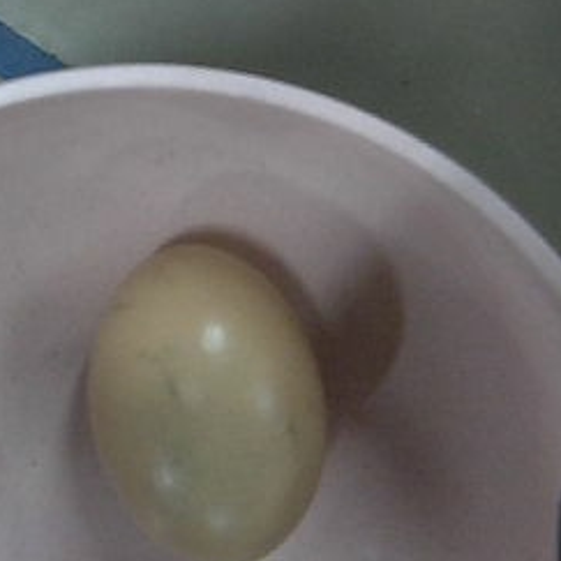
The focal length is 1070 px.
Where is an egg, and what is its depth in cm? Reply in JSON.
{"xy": [206, 400], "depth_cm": 17.9}
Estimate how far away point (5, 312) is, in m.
0.210
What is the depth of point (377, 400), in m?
0.206
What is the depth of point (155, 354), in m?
0.181
